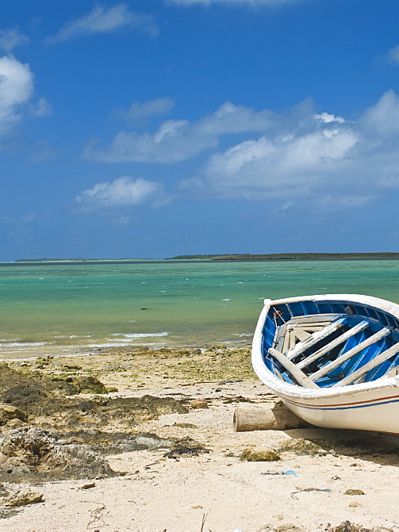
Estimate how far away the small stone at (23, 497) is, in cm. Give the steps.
Opposite edges: (4, 503), (43, 495)
Actual size ≈ 30.4 cm
Apparent size = √((43 − 4)² + (503 − 495)²) = 40 px
Focal length ≈ 650 px
Distance from the camera = focal length × actual size ÷ apparent size = 650 × 30.4 ÷ 40 = 494.0 cm
